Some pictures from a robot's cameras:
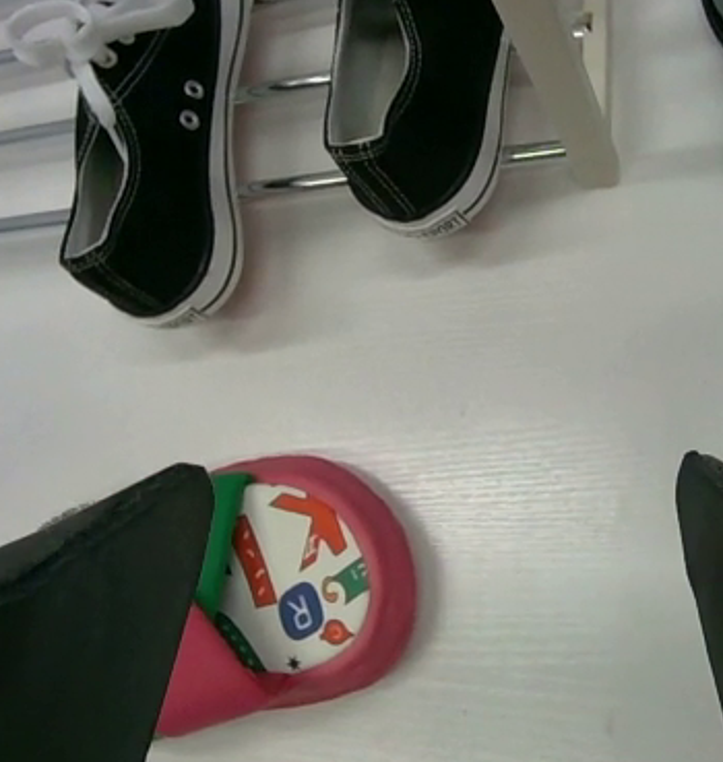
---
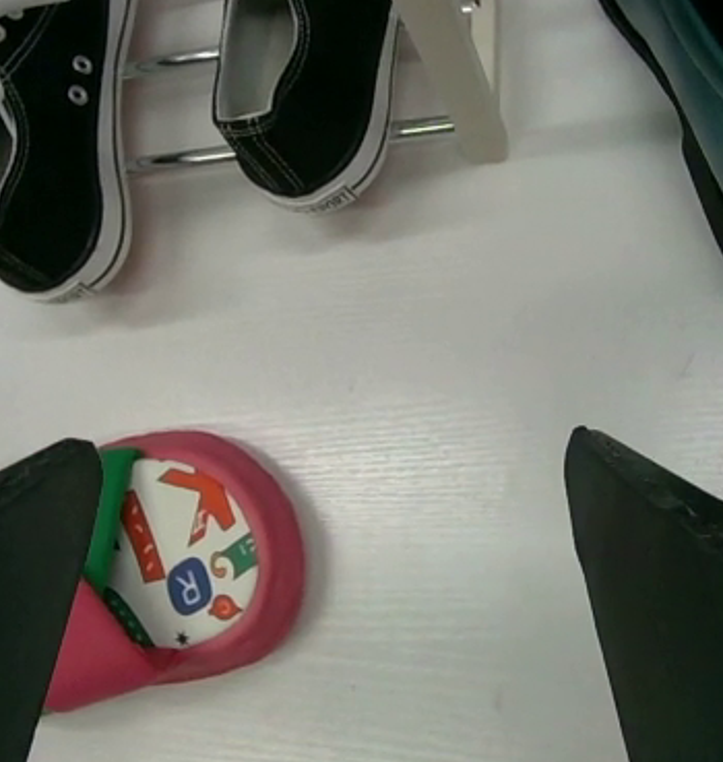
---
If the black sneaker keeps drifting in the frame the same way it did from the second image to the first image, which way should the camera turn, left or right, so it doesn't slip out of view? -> right
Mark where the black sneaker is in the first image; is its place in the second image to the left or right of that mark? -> left
